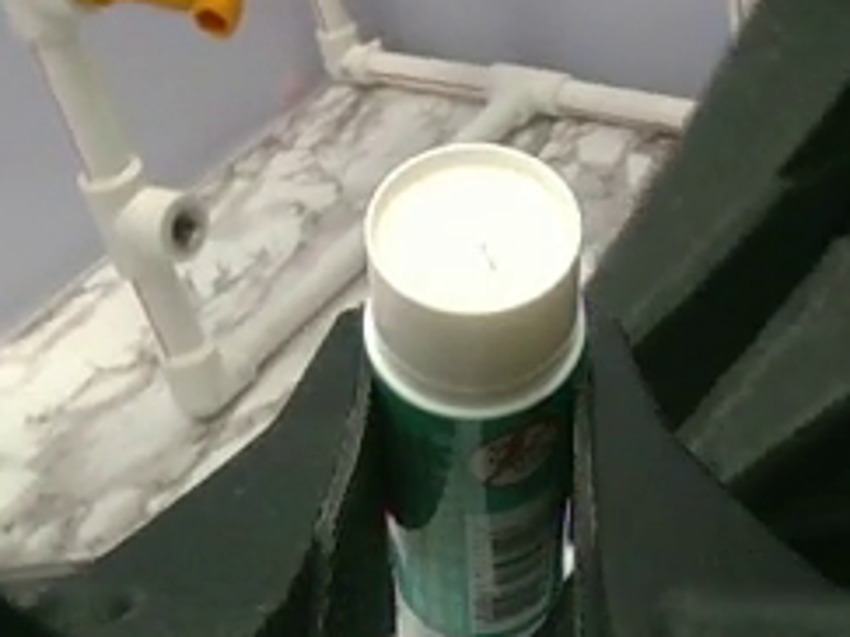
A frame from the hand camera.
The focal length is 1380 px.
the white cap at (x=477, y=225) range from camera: 112 millimetres
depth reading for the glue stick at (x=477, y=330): 108 millimetres
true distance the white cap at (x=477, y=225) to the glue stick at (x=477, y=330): 9 millimetres
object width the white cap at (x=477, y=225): 16 millimetres
